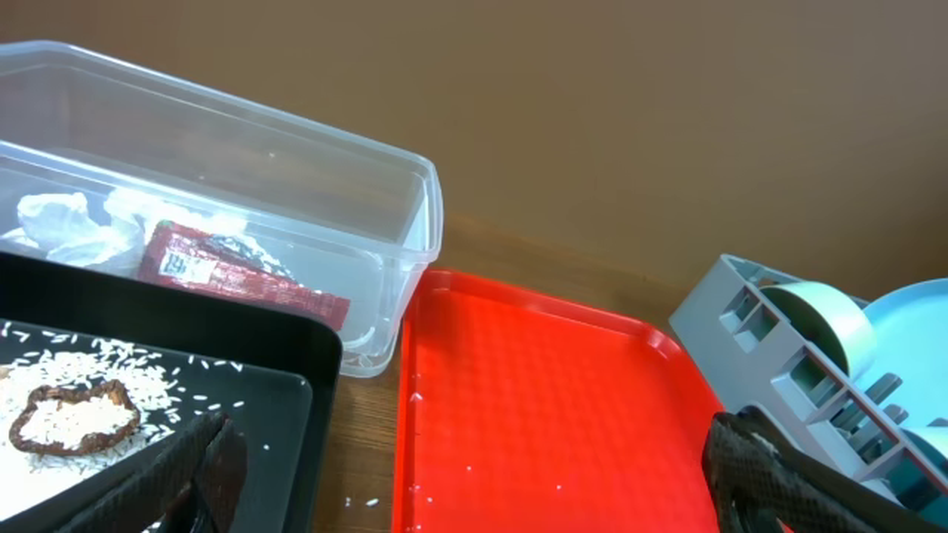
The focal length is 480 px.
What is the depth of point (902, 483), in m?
0.32
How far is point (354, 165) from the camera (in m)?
0.43
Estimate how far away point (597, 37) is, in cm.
53.0
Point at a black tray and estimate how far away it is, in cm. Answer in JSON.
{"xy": [67, 298], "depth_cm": 27.2}
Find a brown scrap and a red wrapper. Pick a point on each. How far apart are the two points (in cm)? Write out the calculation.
Brown scrap: pixel (97, 441), depth ~ 21.5 cm
Red wrapper: pixel (185, 264), depth ~ 28.0 cm
Difference in the image plane ~ 8.1 cm
Depth difference = 28.0 - 21.5 = 6.5 cm
Distance = sqrt(difference in the image plane**2 + depth difference**2) = sqrt(8.1**2 + 6.5**2) = 10.4 cm
